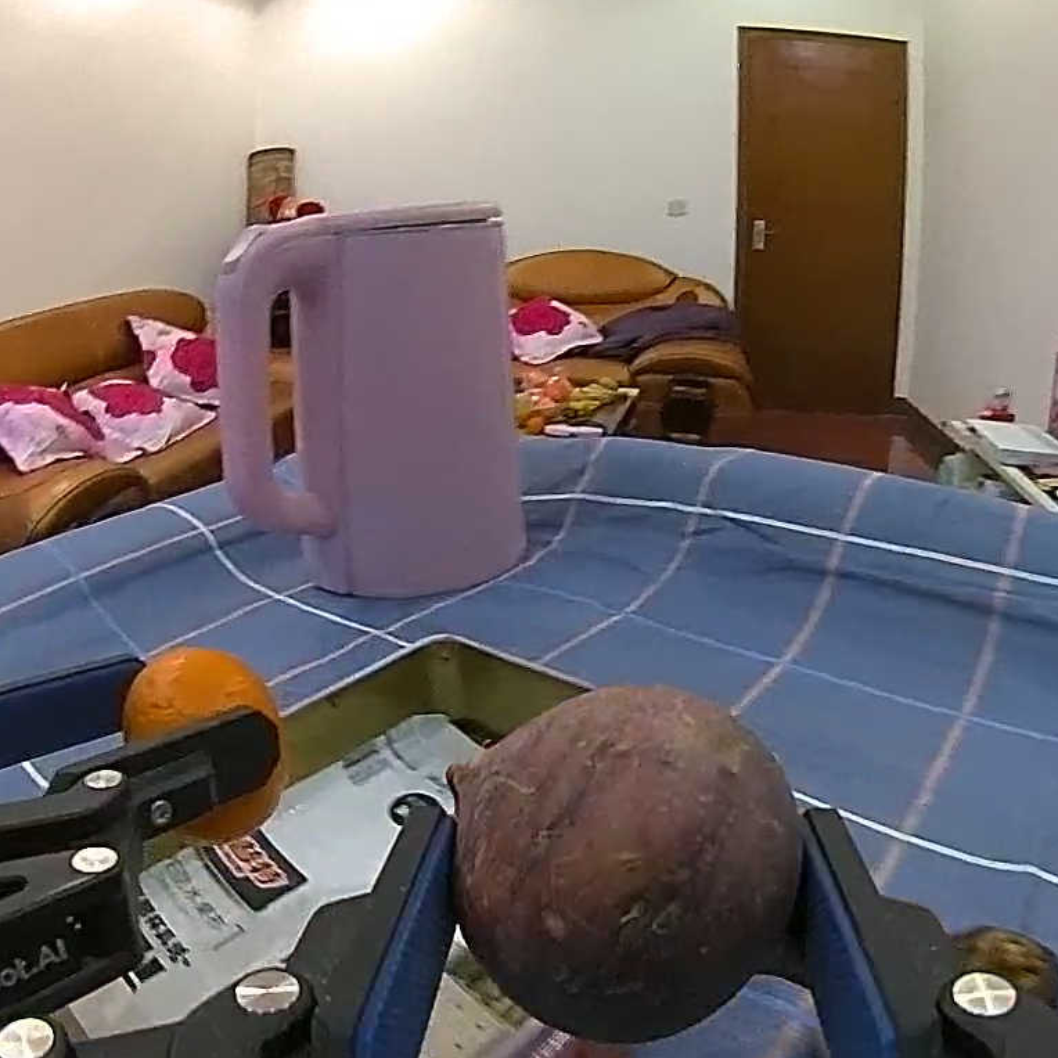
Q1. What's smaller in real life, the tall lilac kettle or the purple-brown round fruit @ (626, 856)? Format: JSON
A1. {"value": "purple-brown round fruit"}

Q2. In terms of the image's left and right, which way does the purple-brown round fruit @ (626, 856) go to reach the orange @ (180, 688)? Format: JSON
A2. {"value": "left"}

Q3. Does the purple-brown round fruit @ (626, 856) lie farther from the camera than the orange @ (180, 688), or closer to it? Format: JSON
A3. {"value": "closer"}

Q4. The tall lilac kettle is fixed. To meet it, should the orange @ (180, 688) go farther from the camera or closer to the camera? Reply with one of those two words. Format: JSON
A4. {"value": "farther"}

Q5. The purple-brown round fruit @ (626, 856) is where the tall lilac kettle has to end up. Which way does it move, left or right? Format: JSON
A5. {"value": "right"}

